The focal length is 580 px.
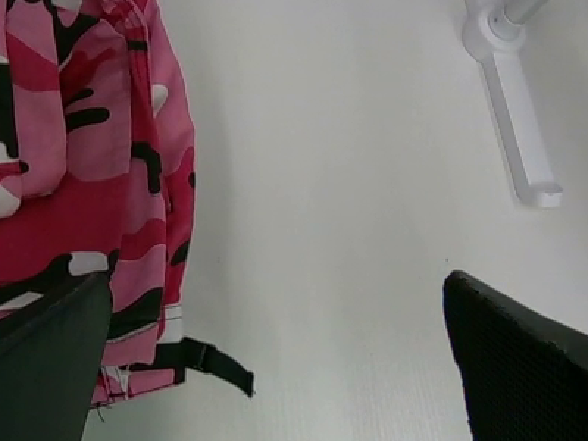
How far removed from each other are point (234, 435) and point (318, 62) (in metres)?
0.335

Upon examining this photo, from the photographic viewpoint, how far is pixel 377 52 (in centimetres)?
55.7

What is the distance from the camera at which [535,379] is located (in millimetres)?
99

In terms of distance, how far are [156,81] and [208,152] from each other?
10.2 centimetres

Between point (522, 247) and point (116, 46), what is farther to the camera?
point (522, 247)

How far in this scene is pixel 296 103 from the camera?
1.707 ft

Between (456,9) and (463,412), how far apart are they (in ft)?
1.294

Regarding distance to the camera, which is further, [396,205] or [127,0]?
[396,205]

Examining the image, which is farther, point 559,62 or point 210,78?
point 559,62

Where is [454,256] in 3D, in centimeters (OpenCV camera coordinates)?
(14.1, 3.1, 51.1)

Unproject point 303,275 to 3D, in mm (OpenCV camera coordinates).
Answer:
(7, 45, 474)

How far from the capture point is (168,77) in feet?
1.306

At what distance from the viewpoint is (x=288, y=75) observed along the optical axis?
52.7 cm

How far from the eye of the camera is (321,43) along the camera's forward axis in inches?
21.49

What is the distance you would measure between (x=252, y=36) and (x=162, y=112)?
0.592 ft

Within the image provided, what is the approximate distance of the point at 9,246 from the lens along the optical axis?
1.067 ft

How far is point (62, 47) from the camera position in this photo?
379 millimetres

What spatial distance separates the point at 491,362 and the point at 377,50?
1.580 ft

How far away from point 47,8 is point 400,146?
0.319 meters

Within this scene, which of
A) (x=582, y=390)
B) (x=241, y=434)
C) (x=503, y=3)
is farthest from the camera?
(x=503, y=3)

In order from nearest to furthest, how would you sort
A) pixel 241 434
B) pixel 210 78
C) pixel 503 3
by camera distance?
1. pixel 241 434
2. pixel 210 78
3. pixel 503 3

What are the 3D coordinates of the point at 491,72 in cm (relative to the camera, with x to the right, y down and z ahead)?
(19.3, -14.5, 56.8)

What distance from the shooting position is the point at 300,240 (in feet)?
1.583
